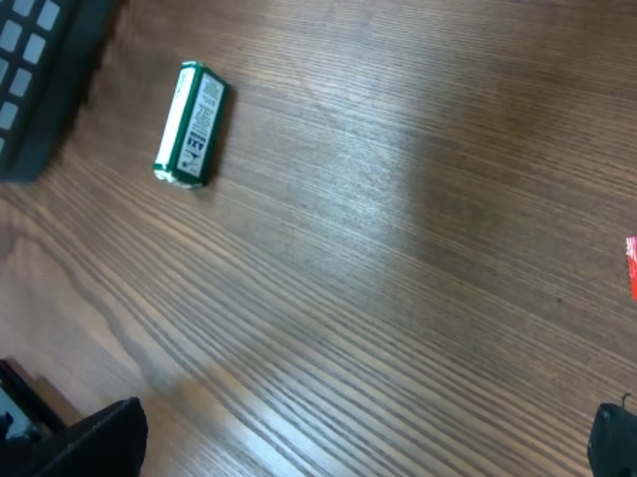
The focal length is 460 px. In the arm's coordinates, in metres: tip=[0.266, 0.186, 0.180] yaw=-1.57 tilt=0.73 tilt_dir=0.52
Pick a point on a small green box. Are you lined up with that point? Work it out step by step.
Small green box: at (195, 108)
Where the gripper would land if lowered straight down: (501, 372)
Error right in the image ≈ -0.230 m
Error up in the image ≈ 0.203 m
Image right, in the arm's axes = (cos(yaw), sin(yaw)) = (cos(-1.57), sin(-1.57)) = (0.001, -1.000)
Image up, in the arm's axes = (-sin(yaw), cos(yaw)) = (1.000, 0.001)
Move = error right × image right + error up × image up = -0.230 × (0.001, -1.000) + 0.203 × (1.000, 0.001) = (0.203, 0.230) m
Goal = tip + move = (0.266, 0.186) + (0.203, 0.230) = (0.469, 0.416) m
Length of the move = √(0.203² + 0.230²) = 0.307 m
Lined up (within 0.02 m)? 0.307 ≥ 0.02, so no
